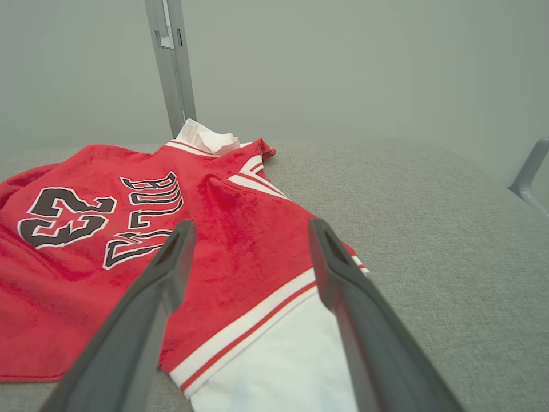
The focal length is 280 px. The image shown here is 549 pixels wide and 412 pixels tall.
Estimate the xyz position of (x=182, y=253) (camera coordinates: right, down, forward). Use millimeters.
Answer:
(-30, 16, 90)

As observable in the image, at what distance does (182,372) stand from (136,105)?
2.113 ft

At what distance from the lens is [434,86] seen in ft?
2.285

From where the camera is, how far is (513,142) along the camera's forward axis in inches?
32.25

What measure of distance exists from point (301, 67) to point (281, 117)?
0.118 meters

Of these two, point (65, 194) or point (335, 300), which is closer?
point (335, 300)

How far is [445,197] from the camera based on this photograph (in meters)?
0.333

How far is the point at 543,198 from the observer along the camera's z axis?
0.884 metres

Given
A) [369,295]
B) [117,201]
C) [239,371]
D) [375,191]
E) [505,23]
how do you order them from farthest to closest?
[505,23] > [375,191] > [117,201] > [239,371] > [369,295]

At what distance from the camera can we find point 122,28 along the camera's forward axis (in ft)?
1.779

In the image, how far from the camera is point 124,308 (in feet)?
0.220

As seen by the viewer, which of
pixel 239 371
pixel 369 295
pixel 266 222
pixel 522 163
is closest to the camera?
pixel 369 295

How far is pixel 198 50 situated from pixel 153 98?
0.152 metres

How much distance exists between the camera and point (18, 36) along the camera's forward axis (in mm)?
518

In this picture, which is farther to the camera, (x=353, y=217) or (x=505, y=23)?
(x=505, y=23)

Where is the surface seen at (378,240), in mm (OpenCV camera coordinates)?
(92, 31, 265)

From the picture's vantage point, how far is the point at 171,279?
0.080m

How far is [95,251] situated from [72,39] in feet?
1.905

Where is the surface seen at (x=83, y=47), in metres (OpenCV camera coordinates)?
(-0.409, -0.341, 0.549)

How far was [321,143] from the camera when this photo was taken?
0.426 meters

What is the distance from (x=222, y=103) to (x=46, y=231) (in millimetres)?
518

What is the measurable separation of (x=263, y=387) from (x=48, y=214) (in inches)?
9.34

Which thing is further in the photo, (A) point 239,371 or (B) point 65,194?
(B) point 65,194
